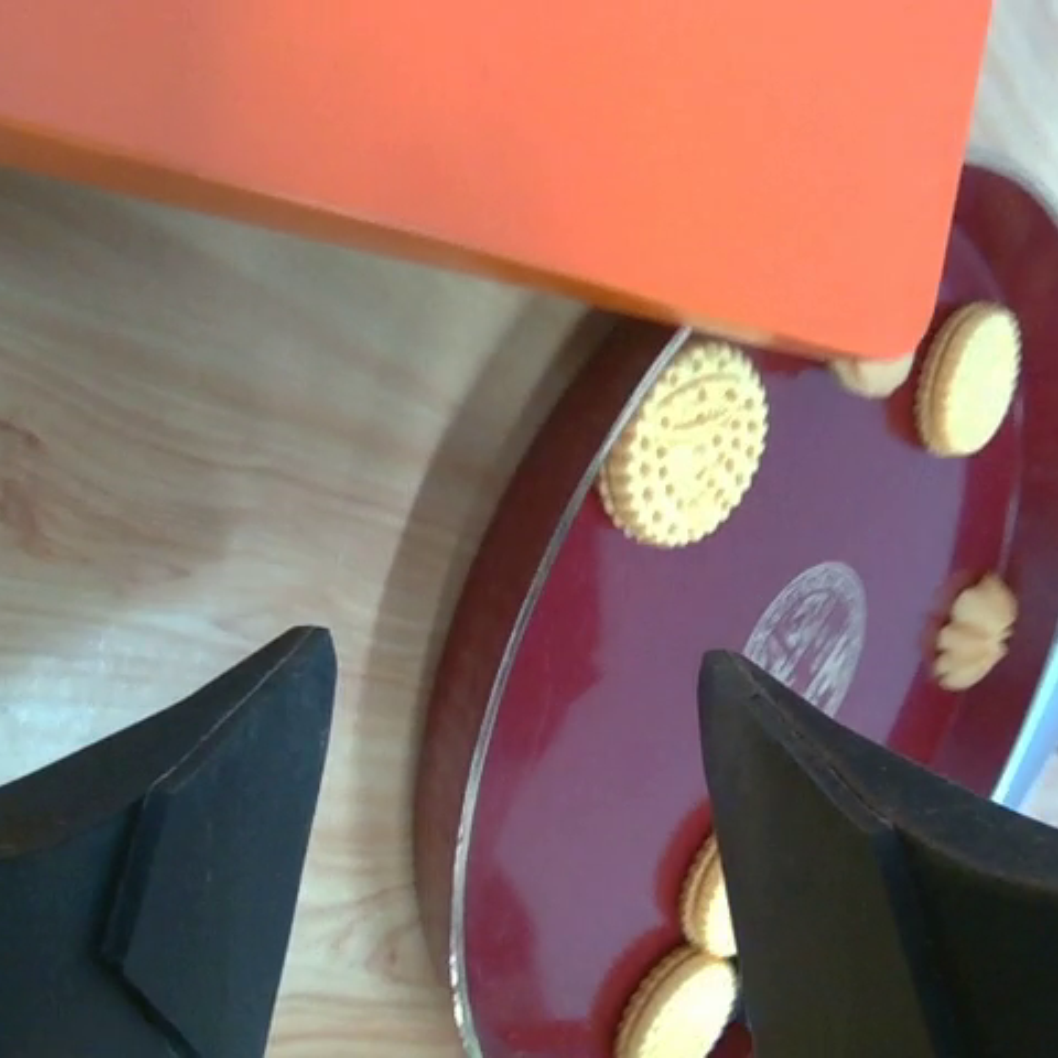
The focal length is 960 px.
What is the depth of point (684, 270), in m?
0.152
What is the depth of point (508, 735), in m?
0.217
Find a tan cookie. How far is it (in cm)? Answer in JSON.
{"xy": [675, 1015], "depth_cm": 28.6}
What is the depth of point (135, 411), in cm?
14.5
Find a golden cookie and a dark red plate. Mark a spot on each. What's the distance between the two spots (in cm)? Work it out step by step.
Golden cookie: pixel (688, 450), depth ~ 21.0 cm
Dark red plate: pixel (558, 803), depth ~ 23.7 cm
Difference across the image ~ 8.9 cm
Depth difference = 23.7 - 21.0 = 2.7 cm
Total distance = sqrt(difference across the image**2 + depth difference**2) = sqrt(8.9**2 + 2.7**2) = 9.3 cm
